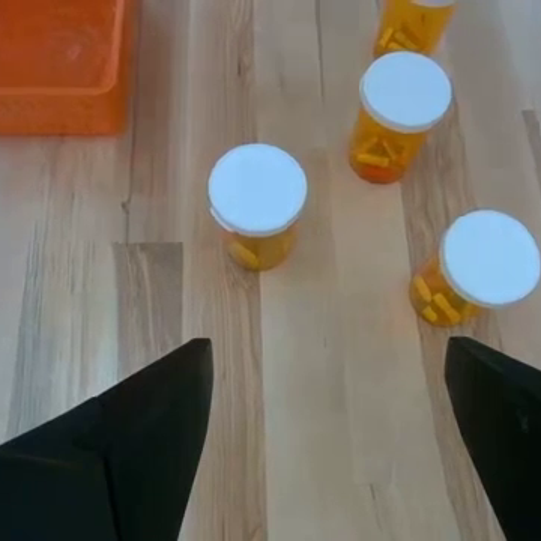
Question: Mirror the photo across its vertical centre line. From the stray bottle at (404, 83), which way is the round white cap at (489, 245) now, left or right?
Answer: Left

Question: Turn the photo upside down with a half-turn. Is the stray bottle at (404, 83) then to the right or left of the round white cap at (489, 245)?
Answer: Right

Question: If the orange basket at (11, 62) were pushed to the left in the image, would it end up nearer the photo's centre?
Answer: No

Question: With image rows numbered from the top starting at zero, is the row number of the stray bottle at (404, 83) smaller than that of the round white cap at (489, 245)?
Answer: Yes

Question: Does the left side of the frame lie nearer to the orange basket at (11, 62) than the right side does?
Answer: Yes

